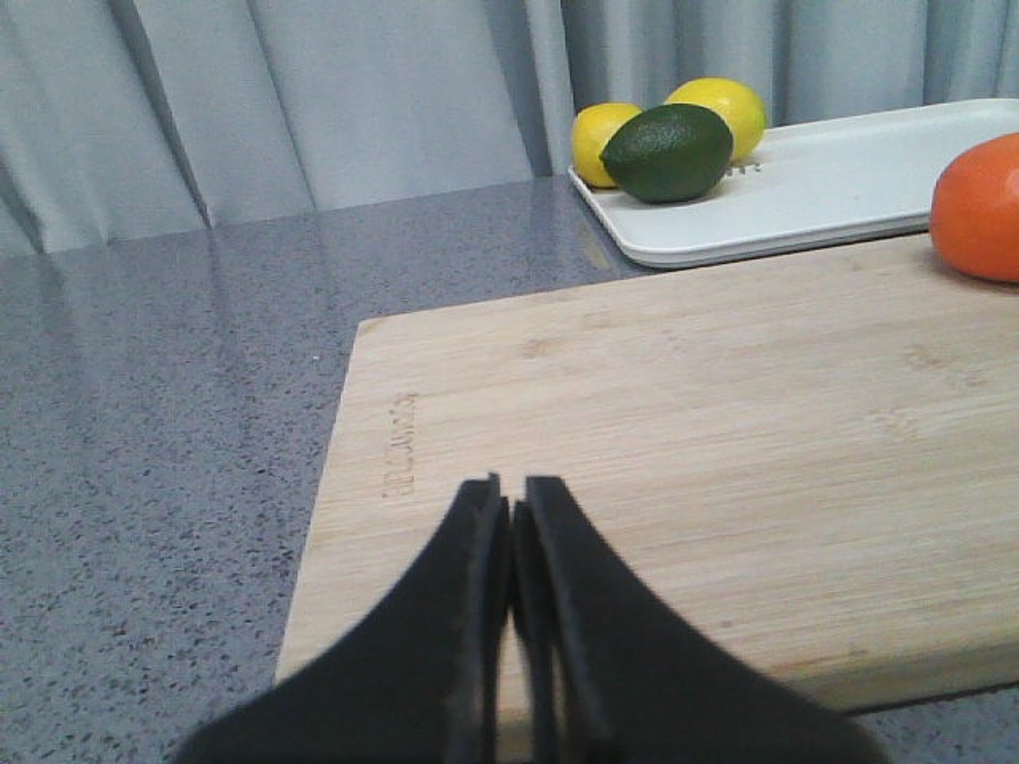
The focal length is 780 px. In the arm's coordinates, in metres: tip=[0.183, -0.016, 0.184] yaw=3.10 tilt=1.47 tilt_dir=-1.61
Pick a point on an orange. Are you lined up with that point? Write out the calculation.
Orange: pixel (975, 207)
Going straight down, the gripper lands: below the image
Gap right in the image ≈ 0.184 m
Gap up in the image ≈ 0.209 m
Image right, in the arm's axes = (cos(yaw), sin(yaw)) = (cos(3.10), sin(3.10)) = (-0.999, 0.042)
Image up, in the arm's axes = (-sin(yaw), cos(yaw)) = (-0.042, -0.999)
Move = gap right * image right + gap up * image up = 0.184 * (-0.999, 0.042) + 0.209 * (-0.042, -0.999) = (-0.193, -0.201) m
Goal = tip + move = (0.183, -0.016) + (-0.193, -0.201) = (-0.010, -0.217) m
Distance to move = sqrt((-0.193)^2 + (-0.201)^2) = 0.279 m
Lined up (within 0.02 m)? 0.279 >= 0.02, so no
